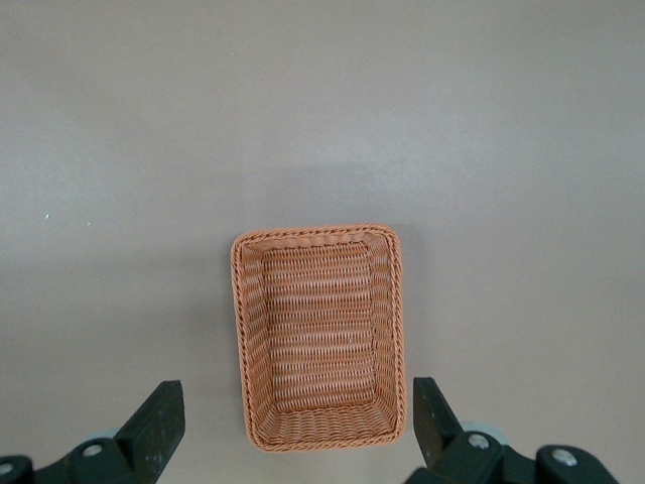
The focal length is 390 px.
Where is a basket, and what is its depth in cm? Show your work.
Position in the image: (316, 291)
Edges: (314, 228), (326, 447)
Size in pixels = √((326 - 314)² + (447 - 228)²) = 219 px
Actual size ≈ 31.7 cm
Distance = focal length × actual size / size in pixels = 390 × 31.7 / 219 = 56.5 cm
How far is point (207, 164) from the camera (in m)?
0.61
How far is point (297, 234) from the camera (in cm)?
56.9
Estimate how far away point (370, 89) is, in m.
0.60
